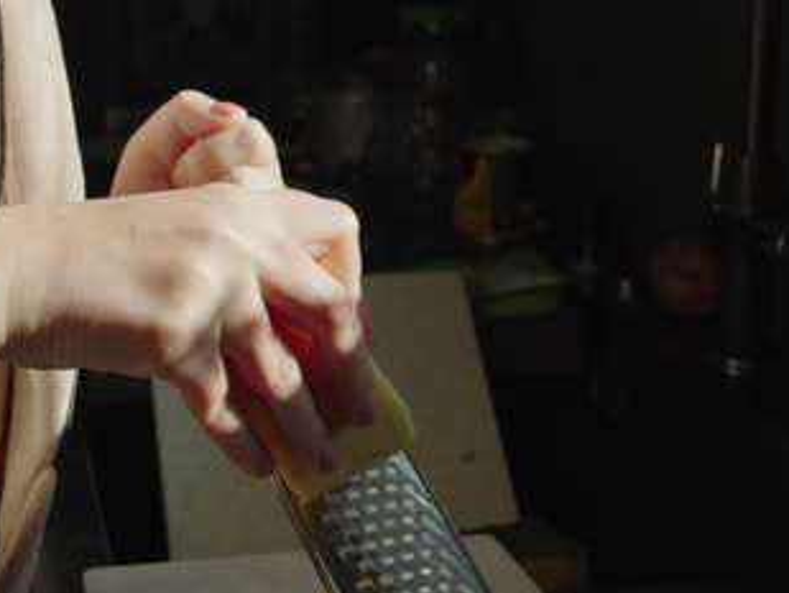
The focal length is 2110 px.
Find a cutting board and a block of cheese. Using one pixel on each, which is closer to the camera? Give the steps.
Cutting board: at (430, 392), depth ≈ 117.6 cm
Block of cheese: at (345, 440), depth ≈ 68.1 cm
Comparison: 68.1 < 117.6
Closer: block of cheese
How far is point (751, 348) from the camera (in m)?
1.07
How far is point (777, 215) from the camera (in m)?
1.03
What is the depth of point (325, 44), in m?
1.36
